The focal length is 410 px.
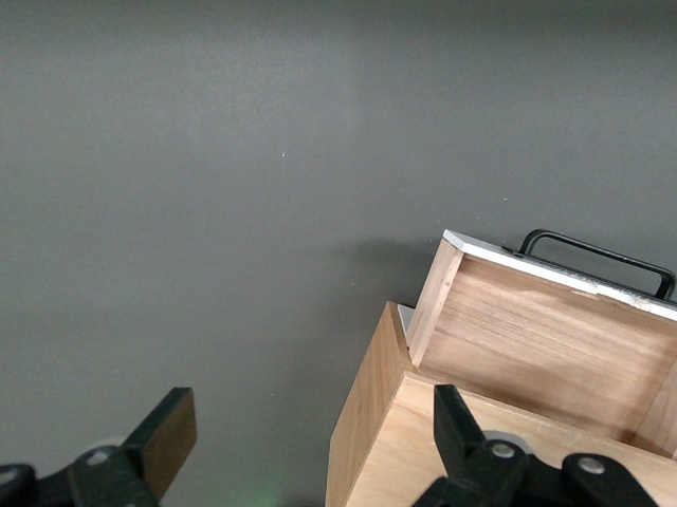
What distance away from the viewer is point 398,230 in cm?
57.4

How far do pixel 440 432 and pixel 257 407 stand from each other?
56.6cm

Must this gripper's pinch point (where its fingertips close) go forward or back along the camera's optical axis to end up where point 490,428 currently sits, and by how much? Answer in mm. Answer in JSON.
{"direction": "forward", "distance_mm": 240}

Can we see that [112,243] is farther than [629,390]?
Yes

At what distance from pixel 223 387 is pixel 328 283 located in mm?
241

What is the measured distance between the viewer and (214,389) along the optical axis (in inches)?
25.46

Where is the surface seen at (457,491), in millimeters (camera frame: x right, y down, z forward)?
(24, 48, 84)

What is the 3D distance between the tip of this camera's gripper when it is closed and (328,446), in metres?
0.559

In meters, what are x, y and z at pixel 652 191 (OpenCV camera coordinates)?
(0.420, -0.090, 0.549)

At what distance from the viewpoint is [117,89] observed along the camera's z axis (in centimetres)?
53.8

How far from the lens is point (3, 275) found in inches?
23.97

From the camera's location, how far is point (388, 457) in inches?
16.43

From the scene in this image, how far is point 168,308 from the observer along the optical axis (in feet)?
2.015

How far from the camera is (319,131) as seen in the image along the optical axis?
0.543 meters

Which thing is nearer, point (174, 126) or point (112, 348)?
point (174, 126)

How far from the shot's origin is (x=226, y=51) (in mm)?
522

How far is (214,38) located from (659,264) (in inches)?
26.76

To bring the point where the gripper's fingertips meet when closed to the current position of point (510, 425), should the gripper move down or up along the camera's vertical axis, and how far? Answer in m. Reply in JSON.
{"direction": "down", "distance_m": 0.103}

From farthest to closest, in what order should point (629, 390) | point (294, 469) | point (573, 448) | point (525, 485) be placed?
1. point (294, 469)
2. point (629, 390)
3. point (573, 448)
4. point (525, 485)

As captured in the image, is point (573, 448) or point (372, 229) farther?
point (372, 229)

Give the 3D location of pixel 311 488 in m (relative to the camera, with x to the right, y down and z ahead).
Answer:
(-0.051, 0.391, 0.690)

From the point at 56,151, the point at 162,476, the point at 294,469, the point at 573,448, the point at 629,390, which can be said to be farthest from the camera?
the point at 294,469

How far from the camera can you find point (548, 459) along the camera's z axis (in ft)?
1.349

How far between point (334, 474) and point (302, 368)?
15.8cm

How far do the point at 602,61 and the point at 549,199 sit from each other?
0.178 meters

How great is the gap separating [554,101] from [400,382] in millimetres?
409

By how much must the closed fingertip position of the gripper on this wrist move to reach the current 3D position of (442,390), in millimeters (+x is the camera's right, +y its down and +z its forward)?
(46, -16, -22)
